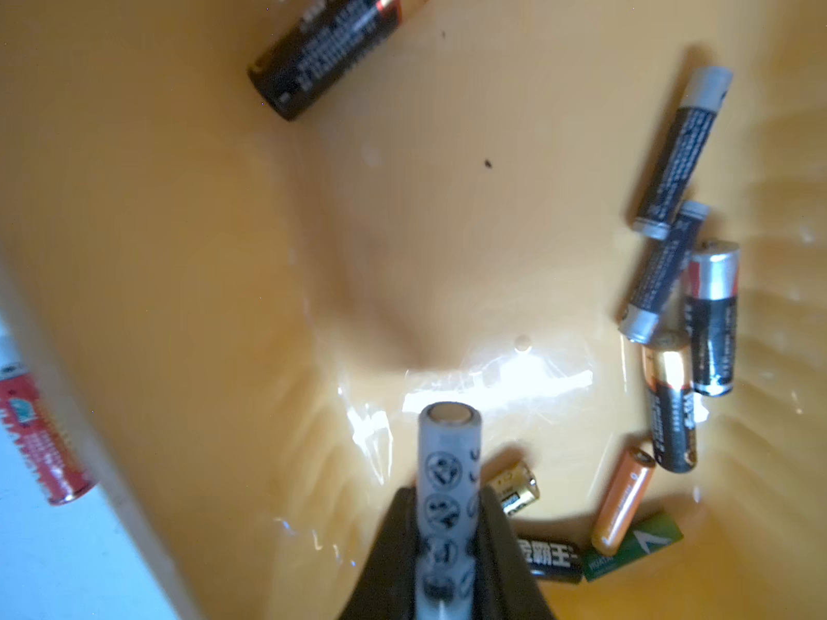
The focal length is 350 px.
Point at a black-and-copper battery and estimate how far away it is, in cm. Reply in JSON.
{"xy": [712, 272], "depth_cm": 10.4}
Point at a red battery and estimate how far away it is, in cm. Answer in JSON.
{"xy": [64, 481], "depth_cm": 12.1}
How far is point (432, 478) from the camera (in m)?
0.071
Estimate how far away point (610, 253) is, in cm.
11.2
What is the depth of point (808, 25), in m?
0.085
